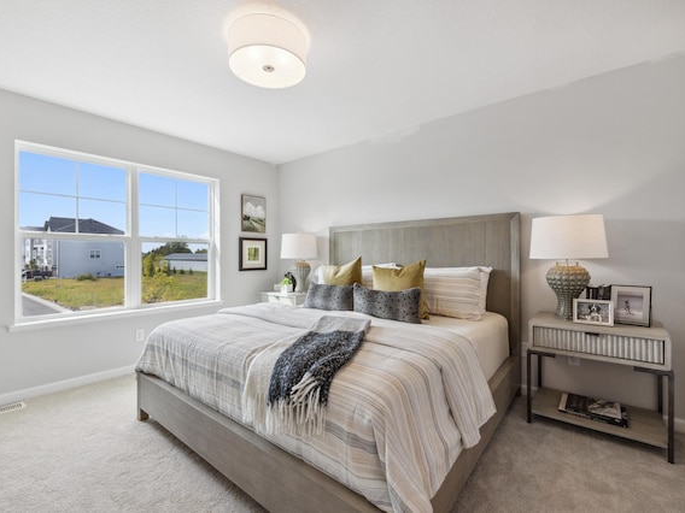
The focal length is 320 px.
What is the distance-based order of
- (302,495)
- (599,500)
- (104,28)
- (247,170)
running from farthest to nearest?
(247,170) > (104,28) > (599,500) > (302,495)

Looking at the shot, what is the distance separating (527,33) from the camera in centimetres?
192

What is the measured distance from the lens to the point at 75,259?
3.07 m

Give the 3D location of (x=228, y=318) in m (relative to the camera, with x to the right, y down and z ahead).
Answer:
(-0.83, 0.45, 2.35)

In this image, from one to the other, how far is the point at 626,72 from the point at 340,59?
6.67ft

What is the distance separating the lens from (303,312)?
8.36 feet

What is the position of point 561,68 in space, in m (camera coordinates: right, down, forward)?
(1.56, -1.34, 2.30)

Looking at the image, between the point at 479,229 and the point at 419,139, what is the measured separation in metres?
1.12

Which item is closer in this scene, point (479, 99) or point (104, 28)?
point (104, 28)

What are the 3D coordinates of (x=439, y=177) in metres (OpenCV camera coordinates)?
(0.95, -0.77, 3.16)

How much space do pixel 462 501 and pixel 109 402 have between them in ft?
8.80

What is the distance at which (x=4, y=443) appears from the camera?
2.04m

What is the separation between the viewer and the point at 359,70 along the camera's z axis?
2.31 meters

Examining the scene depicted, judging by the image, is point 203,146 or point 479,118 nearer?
point 479,118

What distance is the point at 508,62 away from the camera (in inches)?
87.4

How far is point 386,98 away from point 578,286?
6.73ft

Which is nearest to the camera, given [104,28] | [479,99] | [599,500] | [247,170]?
[599,500]

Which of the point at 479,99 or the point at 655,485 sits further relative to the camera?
the point at 479,99

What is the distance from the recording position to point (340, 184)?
3965 millimetres

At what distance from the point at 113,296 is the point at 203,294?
3.05 ft

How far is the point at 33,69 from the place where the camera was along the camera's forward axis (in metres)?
2.29

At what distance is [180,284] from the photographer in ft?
12.5

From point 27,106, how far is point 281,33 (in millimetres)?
2535
